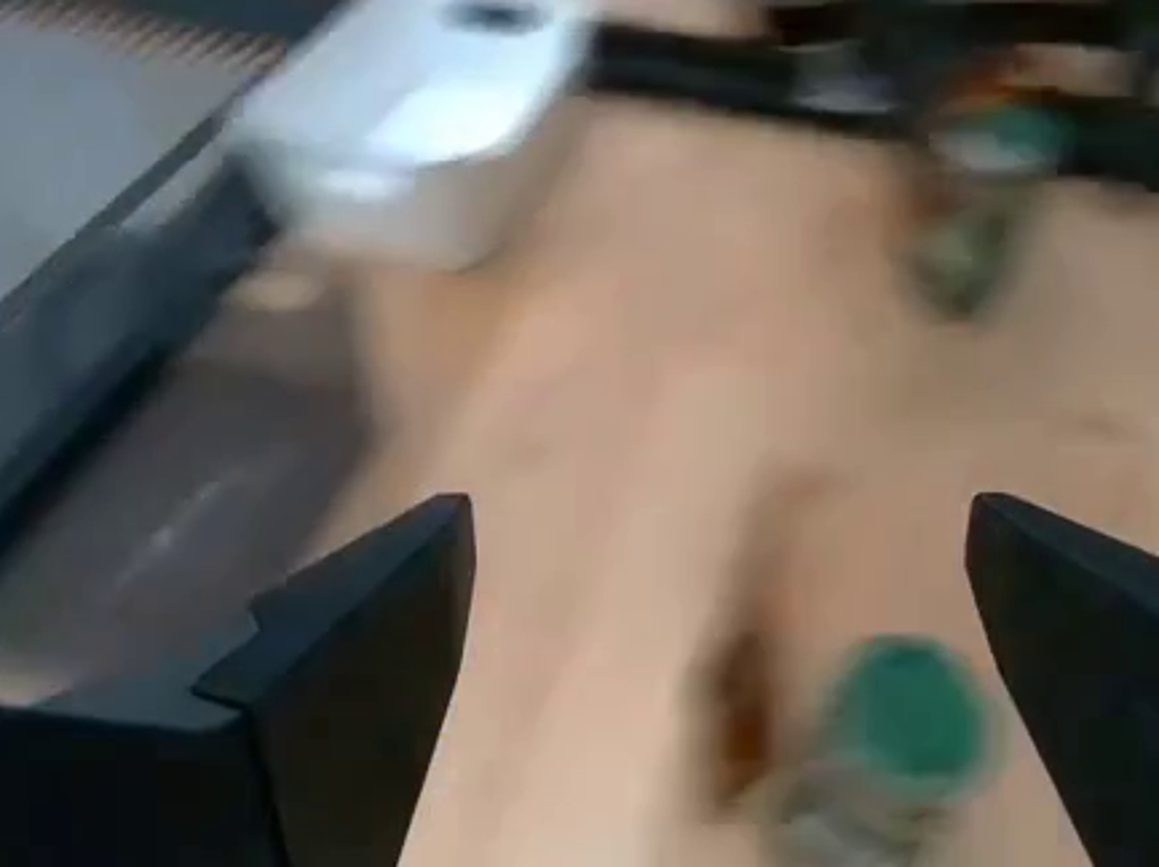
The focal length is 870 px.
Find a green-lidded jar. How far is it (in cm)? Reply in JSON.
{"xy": [887, 772], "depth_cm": 21.7}
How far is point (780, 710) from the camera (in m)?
0.333
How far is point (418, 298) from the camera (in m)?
0.478
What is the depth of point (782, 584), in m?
0.368
